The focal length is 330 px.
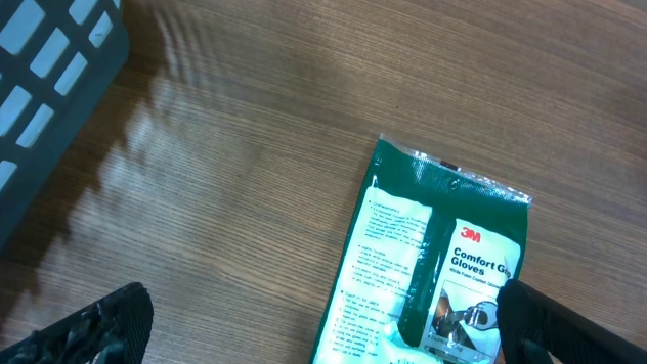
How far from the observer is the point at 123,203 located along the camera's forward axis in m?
0.236

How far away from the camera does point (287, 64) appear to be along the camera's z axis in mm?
276

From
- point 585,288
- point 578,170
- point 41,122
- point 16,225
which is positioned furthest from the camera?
point 578,170

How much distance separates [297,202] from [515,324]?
0.610 feet

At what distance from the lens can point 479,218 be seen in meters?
0.253

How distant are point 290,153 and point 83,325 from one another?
0.651 ft

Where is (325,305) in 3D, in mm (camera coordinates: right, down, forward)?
(1, 88, 238)

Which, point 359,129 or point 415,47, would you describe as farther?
point 415,47

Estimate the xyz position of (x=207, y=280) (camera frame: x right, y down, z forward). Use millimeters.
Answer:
(-81, 69, 232)

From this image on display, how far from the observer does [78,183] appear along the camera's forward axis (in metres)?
0.235

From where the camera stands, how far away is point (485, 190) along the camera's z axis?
27.0 cm

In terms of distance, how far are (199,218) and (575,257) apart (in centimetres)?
30.2

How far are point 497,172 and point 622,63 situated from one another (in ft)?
0.617

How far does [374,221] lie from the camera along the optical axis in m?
0.241

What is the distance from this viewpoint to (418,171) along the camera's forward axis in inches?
10.46

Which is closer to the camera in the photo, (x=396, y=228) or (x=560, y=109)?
(x=396, y=228)

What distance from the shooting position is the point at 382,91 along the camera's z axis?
0.282 meters

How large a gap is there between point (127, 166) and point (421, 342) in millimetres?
243

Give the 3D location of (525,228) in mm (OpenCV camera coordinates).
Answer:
(164, 38, 266)

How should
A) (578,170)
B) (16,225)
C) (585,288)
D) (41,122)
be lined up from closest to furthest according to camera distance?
1. (41,122)
2. (16,225)
3. (585,288)
4. (578,170)

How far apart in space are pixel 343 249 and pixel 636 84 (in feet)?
1.093

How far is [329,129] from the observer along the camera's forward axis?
0.880 feet
